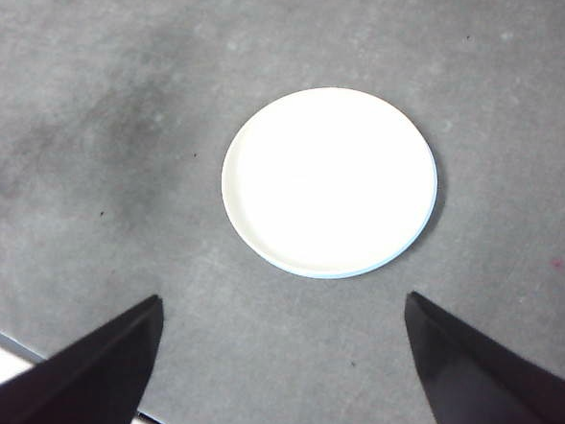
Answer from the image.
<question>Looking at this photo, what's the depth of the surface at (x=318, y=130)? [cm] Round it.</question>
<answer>Roughly 47 centimeters</answer>
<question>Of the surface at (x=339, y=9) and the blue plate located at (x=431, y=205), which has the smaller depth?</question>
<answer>The blue plate located at (x=431, y=205)</answer>
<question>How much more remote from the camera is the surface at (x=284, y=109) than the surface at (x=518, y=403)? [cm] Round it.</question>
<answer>Roughly 41 centimeters</answer>
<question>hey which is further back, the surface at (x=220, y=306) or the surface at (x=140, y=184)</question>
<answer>The surface at (x=140, y=184)</answer>
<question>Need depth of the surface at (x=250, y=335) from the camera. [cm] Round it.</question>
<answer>Roughly 40 centimeters</answer>
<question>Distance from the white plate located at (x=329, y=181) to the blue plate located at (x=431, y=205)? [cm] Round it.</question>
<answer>Roughly 10 centimeters</answer>
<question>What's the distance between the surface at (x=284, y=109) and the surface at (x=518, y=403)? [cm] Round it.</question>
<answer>Roughly 43 centimeters</answer>
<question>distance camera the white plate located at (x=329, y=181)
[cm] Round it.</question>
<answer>Roughly 44 centimeters</answer>
